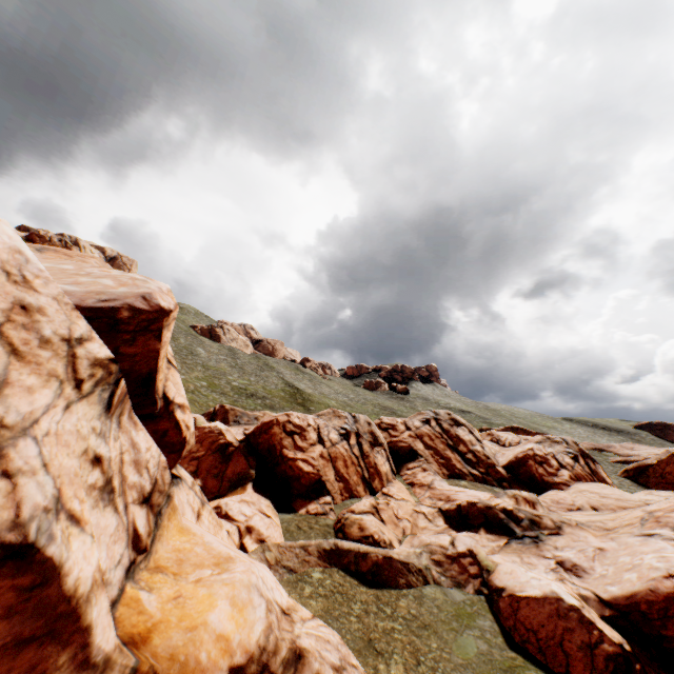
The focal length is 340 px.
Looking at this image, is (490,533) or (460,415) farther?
(460,415)

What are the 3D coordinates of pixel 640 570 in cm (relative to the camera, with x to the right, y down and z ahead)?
(1548, 1189, 1717)

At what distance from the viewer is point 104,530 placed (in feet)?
25.4

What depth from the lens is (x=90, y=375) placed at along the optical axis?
789cm

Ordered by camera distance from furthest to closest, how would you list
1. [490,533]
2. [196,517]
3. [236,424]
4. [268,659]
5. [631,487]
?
[631,487], [236,424], [490,533], [196,517], [268,659]

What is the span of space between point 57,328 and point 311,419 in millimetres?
26622

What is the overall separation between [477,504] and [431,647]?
13.0 m

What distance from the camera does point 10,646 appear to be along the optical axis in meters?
4.96

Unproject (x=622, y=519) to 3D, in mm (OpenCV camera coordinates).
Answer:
(20601, 13165, 24281)

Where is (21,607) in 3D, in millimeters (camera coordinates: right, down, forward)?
(-4738, 4058, 5062)

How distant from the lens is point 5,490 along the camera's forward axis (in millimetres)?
5375

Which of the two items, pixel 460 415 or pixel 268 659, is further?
pixel 460 415

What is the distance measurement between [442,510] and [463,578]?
774 cm

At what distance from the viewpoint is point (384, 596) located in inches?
713

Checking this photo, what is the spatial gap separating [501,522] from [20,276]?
30.6 m

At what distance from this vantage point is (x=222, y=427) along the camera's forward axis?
2986 centimetres

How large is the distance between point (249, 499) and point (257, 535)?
135 inches

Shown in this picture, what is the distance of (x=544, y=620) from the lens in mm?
16219

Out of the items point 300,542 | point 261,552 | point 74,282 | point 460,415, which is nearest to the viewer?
point 74,282

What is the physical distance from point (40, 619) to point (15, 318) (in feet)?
17.4

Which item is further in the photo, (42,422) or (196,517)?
(196,517)

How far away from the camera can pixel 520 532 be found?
24.6 meters

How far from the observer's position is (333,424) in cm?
3344
